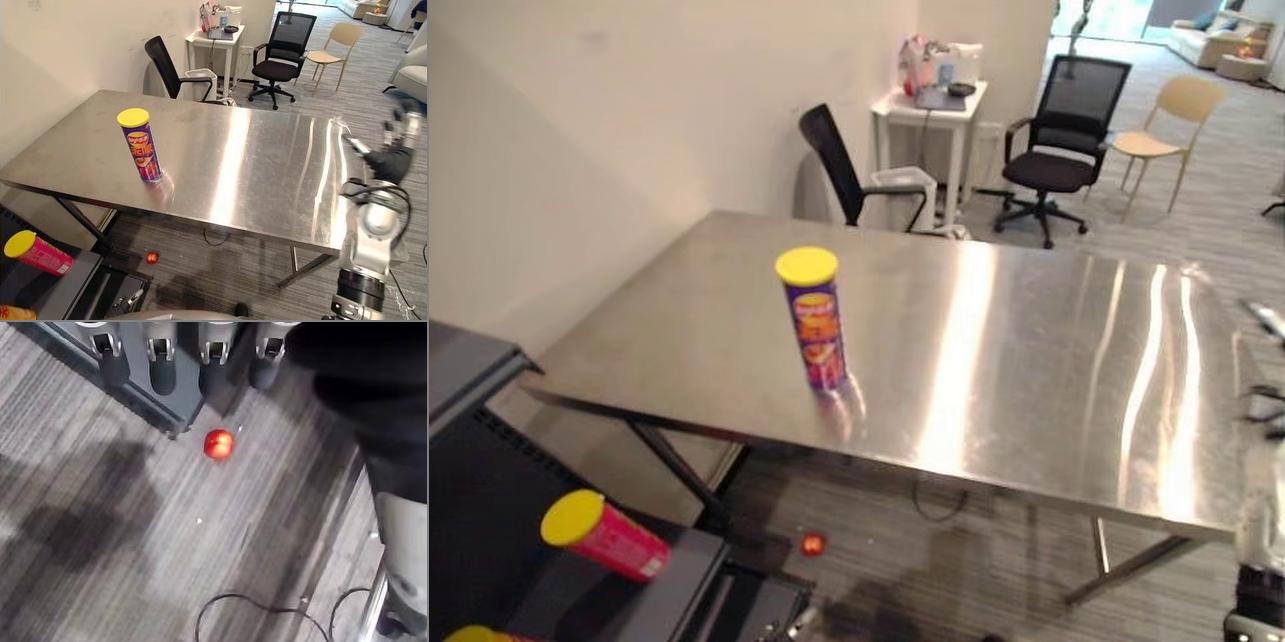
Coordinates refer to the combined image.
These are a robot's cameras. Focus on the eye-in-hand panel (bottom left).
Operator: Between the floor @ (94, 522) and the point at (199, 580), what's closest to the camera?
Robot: the floor @ (94, 522)
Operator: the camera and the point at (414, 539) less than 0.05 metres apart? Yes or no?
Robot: no
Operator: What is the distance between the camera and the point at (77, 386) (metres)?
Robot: 0.566 metres
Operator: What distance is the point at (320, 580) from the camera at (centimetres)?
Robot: 84.3 centimetres
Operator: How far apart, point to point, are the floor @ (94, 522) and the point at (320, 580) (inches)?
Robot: 22.6 inches
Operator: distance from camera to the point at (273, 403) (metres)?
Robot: 0.752 metres
